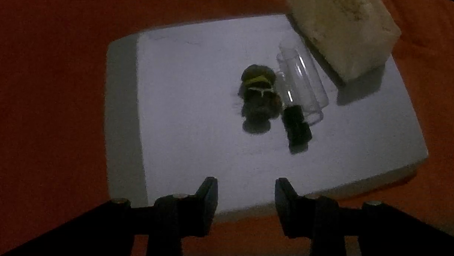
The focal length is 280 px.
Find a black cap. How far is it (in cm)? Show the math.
Location: (297, 127)
Edges: (291, 106), (301, 144)
Span in pixels = sqrt((301 - 291)^2 + (144 - 106)^2) = 39 px
True span: about 4.4 cm
Depth = focal length * true span / span in pixels = 280 * 4.4 / 39 = 31.6 cm
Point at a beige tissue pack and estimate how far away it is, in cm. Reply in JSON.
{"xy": [343, 28], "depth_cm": 29.4}
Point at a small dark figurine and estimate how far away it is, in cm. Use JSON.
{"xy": [259, 93], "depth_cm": 29.8}
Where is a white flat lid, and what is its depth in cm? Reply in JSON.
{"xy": [190, 121], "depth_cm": 30.4}
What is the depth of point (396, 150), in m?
0.31
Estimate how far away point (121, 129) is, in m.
0.29
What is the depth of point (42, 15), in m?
0.33
